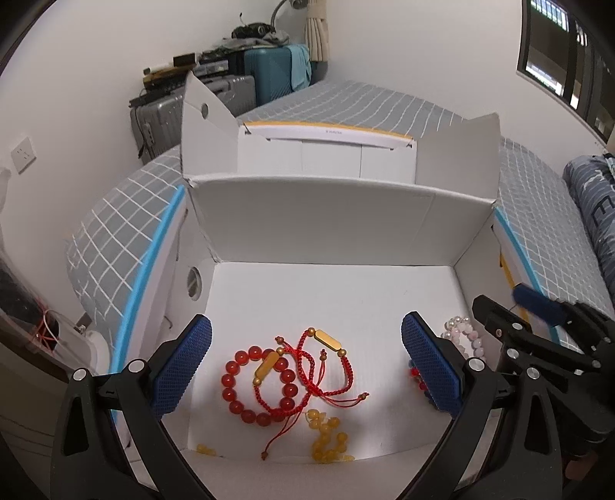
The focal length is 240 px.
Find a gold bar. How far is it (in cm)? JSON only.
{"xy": [325, 339], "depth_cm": 21.9}
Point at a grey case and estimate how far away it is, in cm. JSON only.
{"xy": [157, 122], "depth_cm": 51.8}
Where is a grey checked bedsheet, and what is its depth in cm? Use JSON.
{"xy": [105, 252], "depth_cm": 27.5}
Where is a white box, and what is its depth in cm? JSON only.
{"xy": [289, 249], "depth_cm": 26.3}
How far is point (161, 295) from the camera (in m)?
0.146
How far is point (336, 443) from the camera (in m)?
0.159
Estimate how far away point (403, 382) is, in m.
0.196
